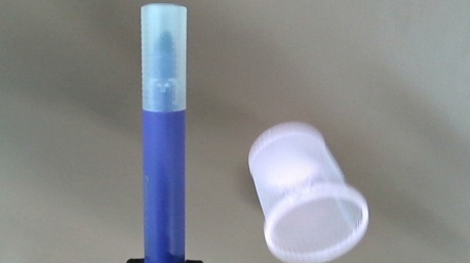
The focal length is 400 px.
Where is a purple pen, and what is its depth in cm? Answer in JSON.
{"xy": [161, 19], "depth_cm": 13.5}
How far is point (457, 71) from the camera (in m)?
0.373
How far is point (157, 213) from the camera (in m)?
0.145
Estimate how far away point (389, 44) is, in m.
0.352
